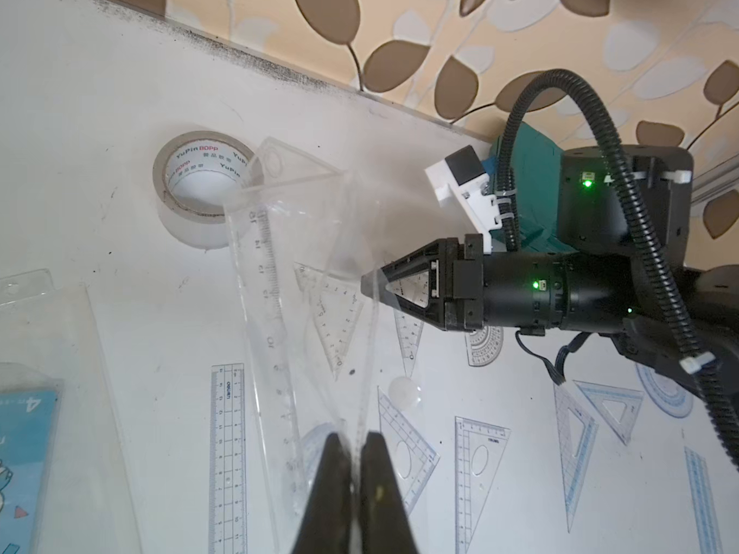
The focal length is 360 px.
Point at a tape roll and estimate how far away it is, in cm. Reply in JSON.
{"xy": [203, 162], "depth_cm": 37.1}
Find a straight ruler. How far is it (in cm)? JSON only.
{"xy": [228, 533], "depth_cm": 26.5}
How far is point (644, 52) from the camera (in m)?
0.503
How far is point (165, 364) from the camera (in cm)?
29.7
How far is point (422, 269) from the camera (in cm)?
29.5
